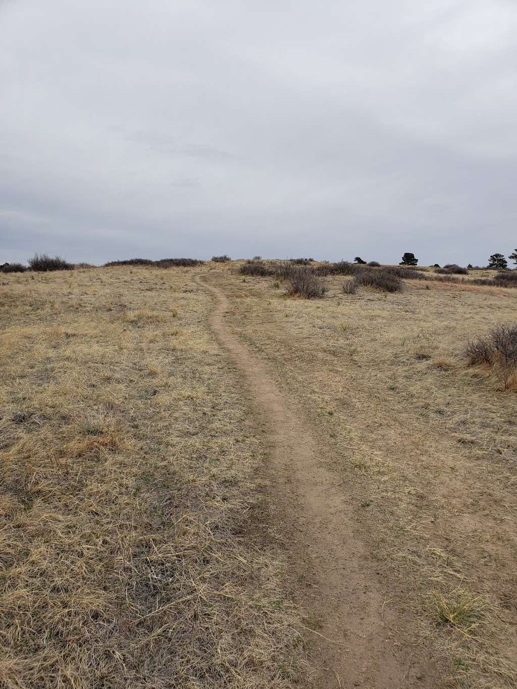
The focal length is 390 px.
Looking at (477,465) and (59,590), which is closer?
(59,590)

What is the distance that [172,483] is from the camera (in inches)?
167

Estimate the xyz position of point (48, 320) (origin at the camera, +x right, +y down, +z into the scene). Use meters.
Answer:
(-6.66, -0.75, 12.23)

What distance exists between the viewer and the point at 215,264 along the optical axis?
116 ft

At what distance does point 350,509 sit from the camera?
3.96m

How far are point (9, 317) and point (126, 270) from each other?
1688 cm

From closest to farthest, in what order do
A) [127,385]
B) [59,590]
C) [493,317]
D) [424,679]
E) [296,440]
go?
1. [424,679]
2. [59,590]
3. [296,440]
4. [127,385]
5. [493,317]

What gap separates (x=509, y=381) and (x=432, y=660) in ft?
18.2

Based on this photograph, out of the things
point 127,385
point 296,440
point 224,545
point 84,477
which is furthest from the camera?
point 127,385

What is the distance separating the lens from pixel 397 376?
308 inches

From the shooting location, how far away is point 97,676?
2338 millimetres

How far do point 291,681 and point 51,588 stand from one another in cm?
185

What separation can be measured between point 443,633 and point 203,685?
1.65 metres

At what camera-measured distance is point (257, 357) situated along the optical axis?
362 inches

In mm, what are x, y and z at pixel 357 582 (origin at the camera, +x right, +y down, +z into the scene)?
(802, 1922, 3119)

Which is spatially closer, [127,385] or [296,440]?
[296,440]

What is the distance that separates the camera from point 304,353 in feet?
31.1

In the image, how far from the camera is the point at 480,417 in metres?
5.96

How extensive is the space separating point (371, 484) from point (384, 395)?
2.83m

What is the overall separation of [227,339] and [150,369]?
3453mm

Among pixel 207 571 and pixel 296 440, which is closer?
pixel 207 571

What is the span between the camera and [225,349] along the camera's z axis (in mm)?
9820

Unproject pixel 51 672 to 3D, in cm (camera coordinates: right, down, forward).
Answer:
(-126, 199, 234)
